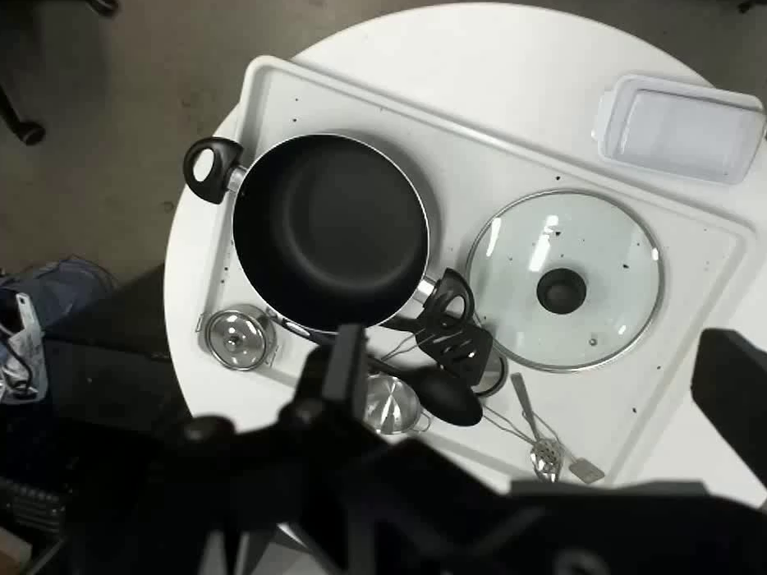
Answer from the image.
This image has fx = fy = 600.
Operator: If a robot mixed up left and right and fetched what it thought was the right one of the dark knob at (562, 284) and the black loop handle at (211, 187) in this image, which would it bring, the dark knob or the black loop handle?
Robot: The black loop handle
Operator: Should a centred tool travel towards or away from the left side of the frame to grab the black loop handle?
Robot: Towards
Operator: When adding a border on one side to centre the dark knob, which side gets the border, left or right?
Robot: Right
